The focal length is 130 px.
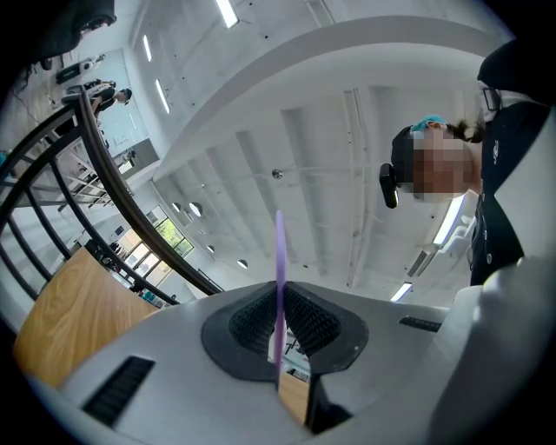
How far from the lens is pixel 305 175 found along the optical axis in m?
2.86

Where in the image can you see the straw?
(281, 253)

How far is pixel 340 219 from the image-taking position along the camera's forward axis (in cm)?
309.8

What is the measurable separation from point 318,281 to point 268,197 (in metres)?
4.02

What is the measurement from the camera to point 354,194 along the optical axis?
92.85 inches

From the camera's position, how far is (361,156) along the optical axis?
73.15 inches

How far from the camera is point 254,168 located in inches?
138.15

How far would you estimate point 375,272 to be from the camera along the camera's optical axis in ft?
11.47

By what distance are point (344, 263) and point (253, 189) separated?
12.713 feet

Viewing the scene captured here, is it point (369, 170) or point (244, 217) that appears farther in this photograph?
point (244, 217)

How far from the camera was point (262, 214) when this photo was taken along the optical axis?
15.144ft

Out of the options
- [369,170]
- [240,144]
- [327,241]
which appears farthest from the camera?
[327,241]

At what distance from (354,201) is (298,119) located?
6.387ft

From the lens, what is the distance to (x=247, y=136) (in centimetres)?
299.0

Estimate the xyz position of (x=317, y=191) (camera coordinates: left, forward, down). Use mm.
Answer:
(-912, 2970, -670)

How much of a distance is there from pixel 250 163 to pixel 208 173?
213.0 cm

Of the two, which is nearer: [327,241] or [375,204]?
[375,204]

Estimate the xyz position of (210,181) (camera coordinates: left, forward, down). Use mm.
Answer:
(2649, 4695, -1526)
